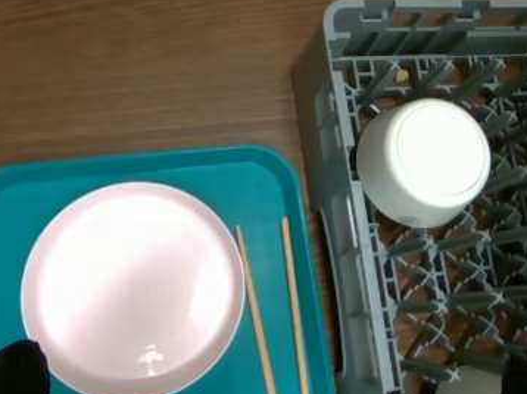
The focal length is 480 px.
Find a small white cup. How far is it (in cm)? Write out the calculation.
Position in the image: (424, 152)
Endpoints: (396, 107), (452, 217)
Size in pixels = sqrt((452 - 396)^2 + (217 - 107)^2) = 123 px
Physical size ≈ 10.6 cm
Depth = focal length * physical size / size in pixels = 480 * 10.6 / 123 = 41.4 cm
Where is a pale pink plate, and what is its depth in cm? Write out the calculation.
Position in the image: (133, 291)
Endpoints: (76, 202), (192, 383)
Size in pixels = sqrt((192 - 76)^2 + (383 - 202)^2) = 215 px
Physical size ≈ 18.7 cm
Depth = focal length * physical size / size in pixels = 480 * 18.7 / 215 = 41.7 cm
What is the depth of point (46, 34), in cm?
47.2
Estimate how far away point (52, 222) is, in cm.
41.0
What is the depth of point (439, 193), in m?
0.39
